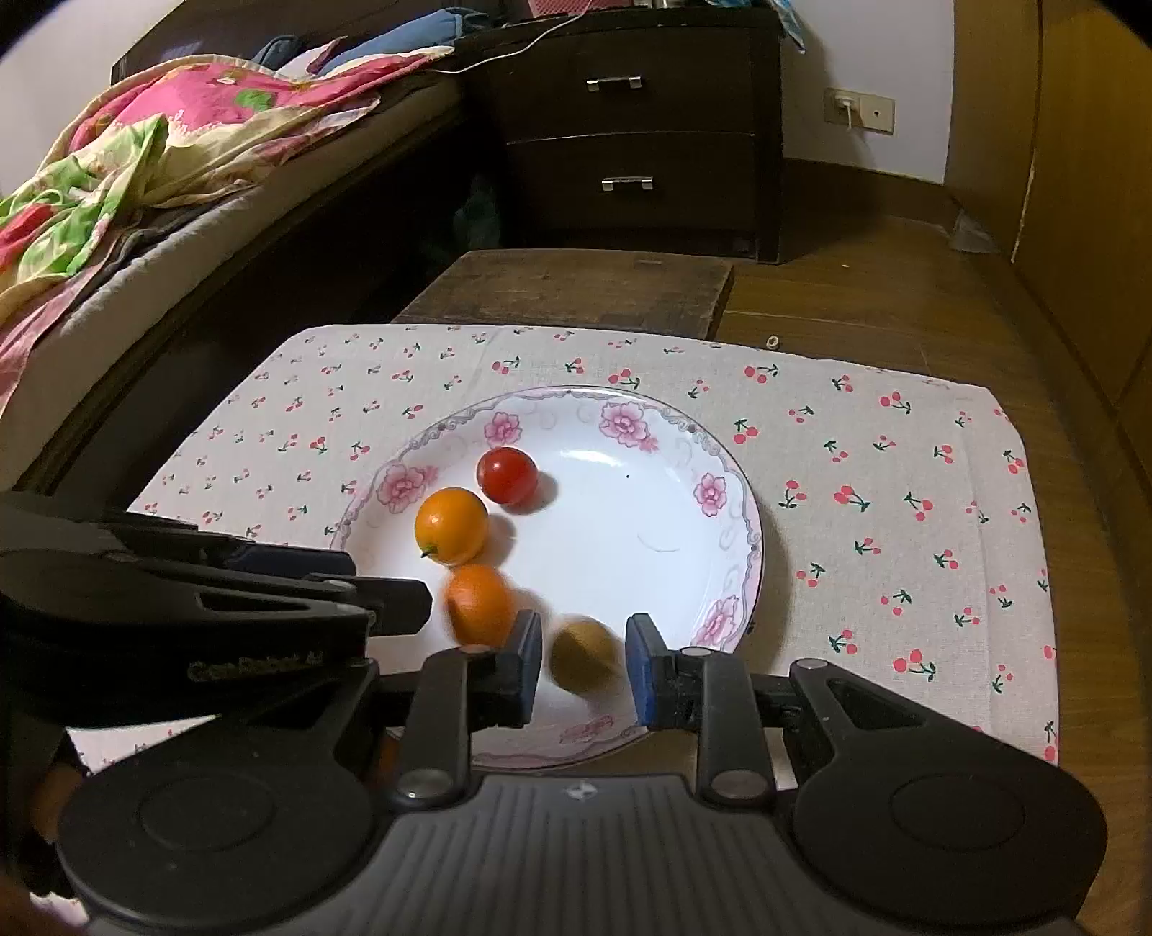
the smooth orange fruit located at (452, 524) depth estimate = 22.5cm
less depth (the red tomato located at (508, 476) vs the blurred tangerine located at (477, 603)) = the blurred tangerine
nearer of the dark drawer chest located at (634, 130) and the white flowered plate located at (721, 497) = the white flowered plate
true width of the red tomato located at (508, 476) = 3.1cm
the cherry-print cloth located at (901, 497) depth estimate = 23.0cm
